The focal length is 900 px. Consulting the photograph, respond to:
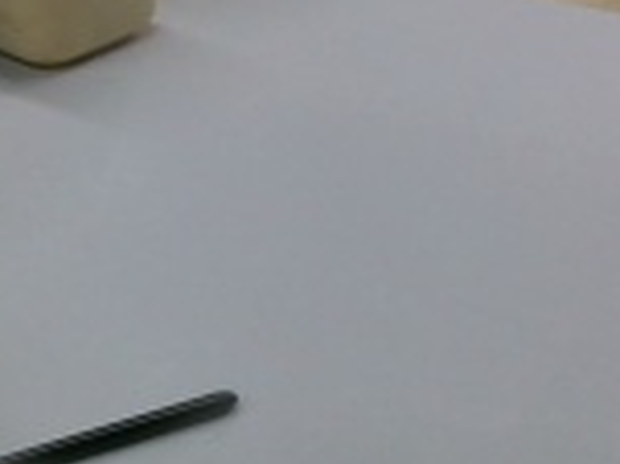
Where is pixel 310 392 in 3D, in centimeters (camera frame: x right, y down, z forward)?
(-0.1, 4.3, 24.3)

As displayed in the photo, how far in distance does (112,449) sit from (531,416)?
0.107 m

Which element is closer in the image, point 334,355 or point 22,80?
point 334,355

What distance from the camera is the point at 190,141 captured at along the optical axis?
1.180ft

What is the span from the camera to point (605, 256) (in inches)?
11.44

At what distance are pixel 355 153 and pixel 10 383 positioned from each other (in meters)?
0.162

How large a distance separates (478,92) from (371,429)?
0.197 metres

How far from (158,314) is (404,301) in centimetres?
7.5

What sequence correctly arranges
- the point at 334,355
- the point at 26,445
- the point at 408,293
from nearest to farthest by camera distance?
the point at 26,445 → the point at 334,355 → the point at 408,293

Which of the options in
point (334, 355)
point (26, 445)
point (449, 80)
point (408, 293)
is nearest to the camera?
point (26, 445)

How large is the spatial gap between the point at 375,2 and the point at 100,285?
259mm

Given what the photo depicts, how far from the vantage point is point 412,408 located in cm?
23.8

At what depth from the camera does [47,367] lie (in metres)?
0.252

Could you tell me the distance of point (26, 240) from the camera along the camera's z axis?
306 millimetres

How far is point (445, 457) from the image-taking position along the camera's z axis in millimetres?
224

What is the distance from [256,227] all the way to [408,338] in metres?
0.074

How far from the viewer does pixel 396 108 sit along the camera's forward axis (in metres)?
0.378

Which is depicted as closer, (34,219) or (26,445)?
(26,445)

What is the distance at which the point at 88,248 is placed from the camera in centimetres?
30.0

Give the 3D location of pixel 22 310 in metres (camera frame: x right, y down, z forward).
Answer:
(-0.091, 0.025, 0.275)

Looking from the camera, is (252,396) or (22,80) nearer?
(252,396)

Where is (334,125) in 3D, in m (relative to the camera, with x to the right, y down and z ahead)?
(0.009, -0.044, 0.368)

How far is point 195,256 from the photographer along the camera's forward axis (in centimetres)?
29.6
